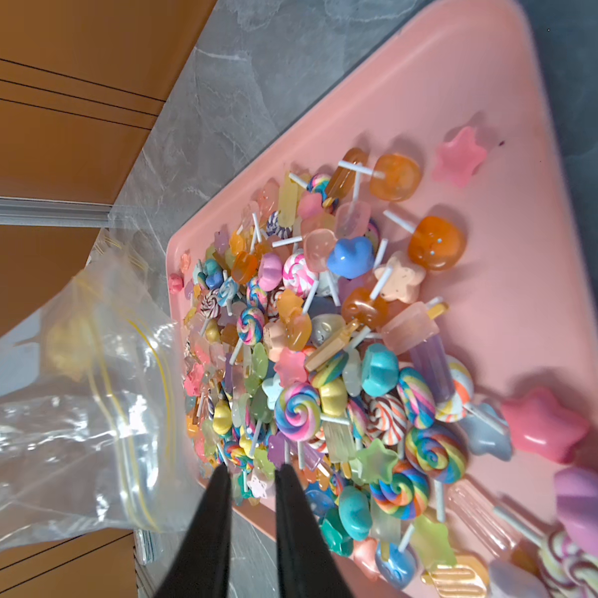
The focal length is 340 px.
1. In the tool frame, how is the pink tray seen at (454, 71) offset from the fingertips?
9 centimetres to the right, 10 centimetres up and 11 centimetres forward
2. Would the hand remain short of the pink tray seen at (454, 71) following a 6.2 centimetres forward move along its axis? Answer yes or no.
yes
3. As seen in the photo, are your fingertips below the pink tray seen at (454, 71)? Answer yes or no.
yes
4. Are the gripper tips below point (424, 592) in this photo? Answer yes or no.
no
